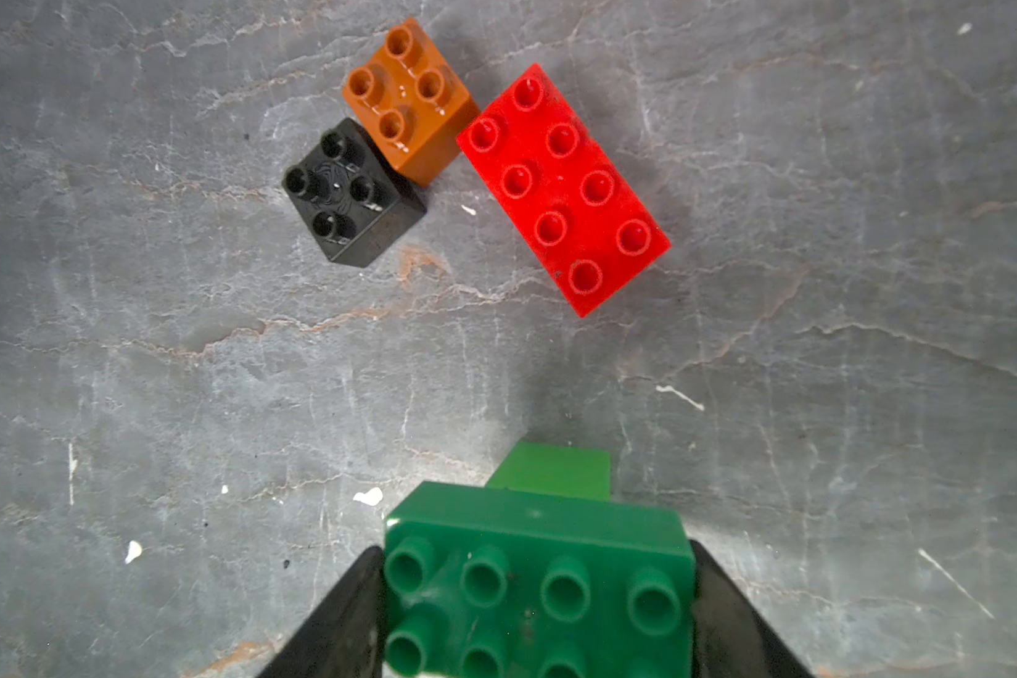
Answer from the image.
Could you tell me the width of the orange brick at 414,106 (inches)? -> 1.2 inches
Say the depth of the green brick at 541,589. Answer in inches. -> 3.1 inches
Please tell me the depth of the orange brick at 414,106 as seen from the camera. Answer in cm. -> 12.8 centimeters
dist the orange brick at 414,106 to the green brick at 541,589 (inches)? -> 5.0 inches
